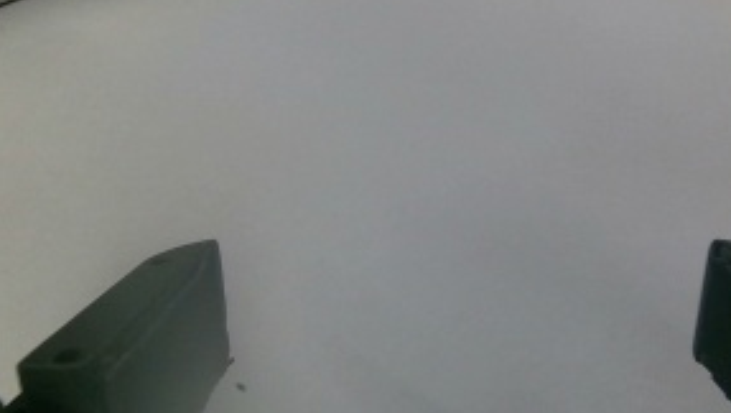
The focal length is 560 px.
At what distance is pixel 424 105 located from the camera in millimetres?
245

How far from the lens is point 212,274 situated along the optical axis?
9.5 cm

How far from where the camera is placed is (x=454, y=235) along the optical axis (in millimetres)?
190

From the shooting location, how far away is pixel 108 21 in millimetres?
329

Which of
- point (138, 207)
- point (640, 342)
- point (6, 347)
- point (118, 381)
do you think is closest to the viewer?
point (118, 381)

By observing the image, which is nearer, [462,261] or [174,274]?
[174,274]

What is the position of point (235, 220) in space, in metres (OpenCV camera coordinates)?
(-0.047, 0.005, 0.206)

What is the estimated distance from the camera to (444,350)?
6.30 inches

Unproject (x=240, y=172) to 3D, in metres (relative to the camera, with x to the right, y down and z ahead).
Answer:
(-0.049, -0.013, 0.225)

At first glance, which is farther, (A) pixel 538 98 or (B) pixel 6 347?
(A) pixel 538 98

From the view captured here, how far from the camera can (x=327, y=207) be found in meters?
0.206

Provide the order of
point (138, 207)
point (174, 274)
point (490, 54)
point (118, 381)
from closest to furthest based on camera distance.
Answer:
point (118, 381)
point (174, 274)
point (138, 207)
point (490, 54)

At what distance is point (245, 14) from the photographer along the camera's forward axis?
12.69 inches

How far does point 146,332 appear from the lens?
72 millimetres

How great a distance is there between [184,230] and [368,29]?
153 millimetres

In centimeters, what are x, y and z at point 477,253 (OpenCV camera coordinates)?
(3.8, 1.6, 18.4)

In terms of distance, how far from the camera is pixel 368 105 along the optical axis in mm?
249

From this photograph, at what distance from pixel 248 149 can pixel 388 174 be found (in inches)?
2.42

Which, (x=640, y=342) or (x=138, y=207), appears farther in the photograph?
(x=138, y=207)

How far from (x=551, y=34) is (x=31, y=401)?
0.899ft

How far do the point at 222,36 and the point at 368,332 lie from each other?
203 millimetres

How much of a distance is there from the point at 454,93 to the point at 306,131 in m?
0.068
